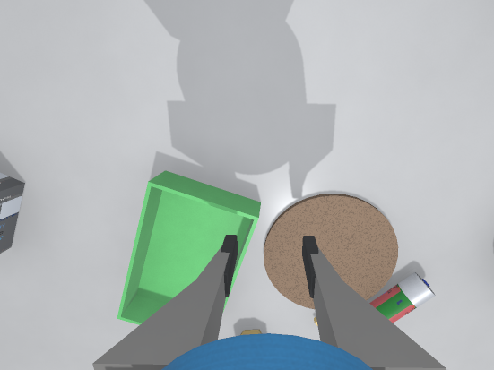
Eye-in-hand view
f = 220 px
1. From the end effector's own viewpoint, up or down to point at the battery?
down
2. Teleop check — nudging the hand 2 centimeters forward, would it still be short of the coaster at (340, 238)? (yes/no)
yes
3. Verify: TCP axis passes within 3 centimeters of the tray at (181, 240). (yes/no)
no
4. How far apart are the jaw tips and the surface at (195, 245)?
7.2 centimeters
5. In the left-right direction, how far is the coaster from the fingers?
5.3 centimeters to the right
6. Align with the battery: left or right?
right
